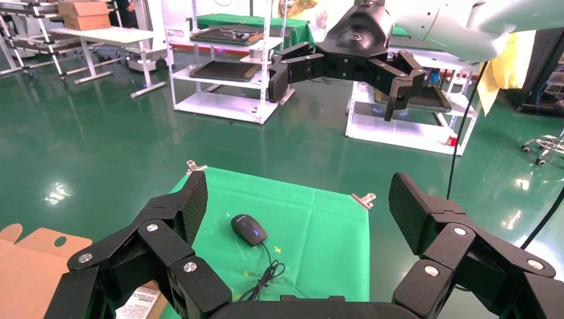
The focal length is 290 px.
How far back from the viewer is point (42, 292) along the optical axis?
0.569 m

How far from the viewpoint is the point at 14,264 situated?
2.046ft

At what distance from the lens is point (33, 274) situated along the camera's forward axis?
23.74 inches
